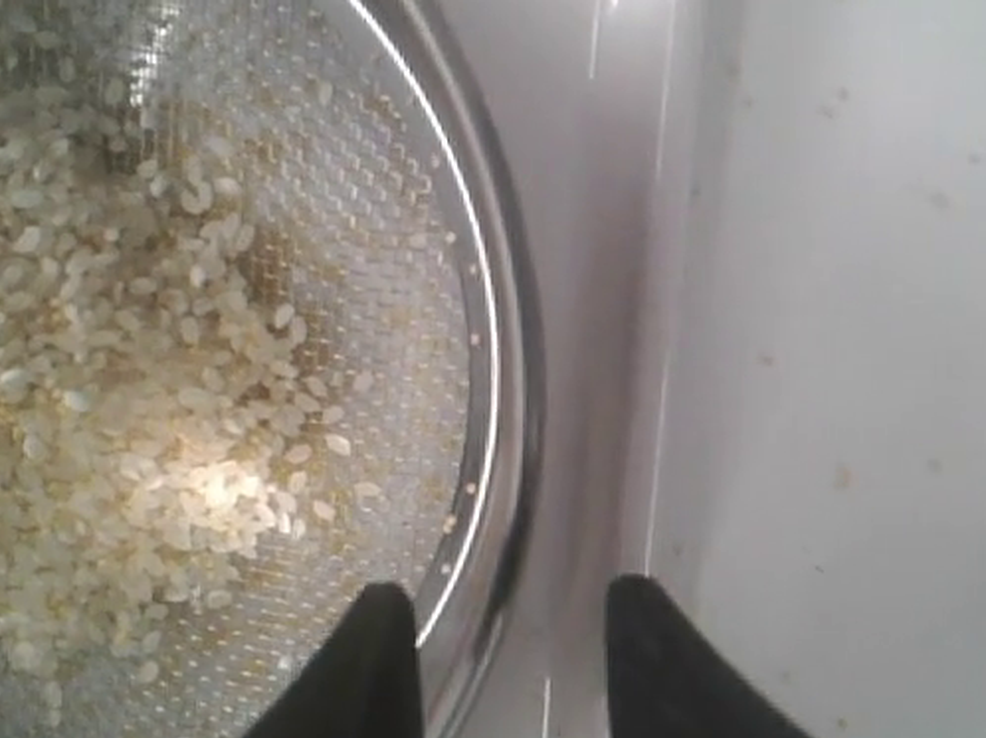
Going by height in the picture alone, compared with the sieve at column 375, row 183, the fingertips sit lower.
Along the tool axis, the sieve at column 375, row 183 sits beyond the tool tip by 8cm.
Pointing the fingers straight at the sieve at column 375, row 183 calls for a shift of 2cm left and 5cm up.
